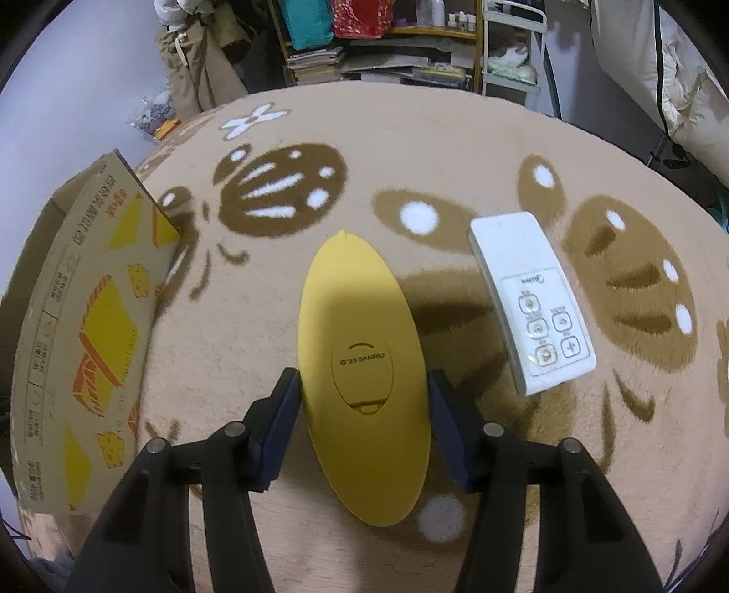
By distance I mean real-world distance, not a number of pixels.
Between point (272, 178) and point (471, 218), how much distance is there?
0.16m

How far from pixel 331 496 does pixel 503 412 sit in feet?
0.32

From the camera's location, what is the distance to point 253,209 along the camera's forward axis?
0.669ft

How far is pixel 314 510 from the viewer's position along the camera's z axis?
0.11 m

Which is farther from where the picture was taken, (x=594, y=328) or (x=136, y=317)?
(x=136, y=317)

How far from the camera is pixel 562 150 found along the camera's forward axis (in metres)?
0.20

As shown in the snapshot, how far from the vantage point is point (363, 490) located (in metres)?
0.10

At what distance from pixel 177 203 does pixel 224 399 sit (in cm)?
20.7

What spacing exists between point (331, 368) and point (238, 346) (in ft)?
0.24

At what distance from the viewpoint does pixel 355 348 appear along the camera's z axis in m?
0.12

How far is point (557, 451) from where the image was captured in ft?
0.21

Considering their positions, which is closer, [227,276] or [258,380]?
[258,380]

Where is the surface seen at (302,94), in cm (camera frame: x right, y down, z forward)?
(-8.6, -29.4, 31.1)

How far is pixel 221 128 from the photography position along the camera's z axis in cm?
29.9

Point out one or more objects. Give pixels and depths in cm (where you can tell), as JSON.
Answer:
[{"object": "small white remote", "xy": [528, 300], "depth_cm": 13.1}, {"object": "round brown-and-beige carpeted table", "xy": [455, 159], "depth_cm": 20.1}, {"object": "box", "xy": [86, 329]}]

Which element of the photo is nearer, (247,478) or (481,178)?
(247,478)

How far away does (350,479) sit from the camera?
0.10 meters

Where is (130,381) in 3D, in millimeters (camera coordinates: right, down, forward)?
(-167, 56, 144)
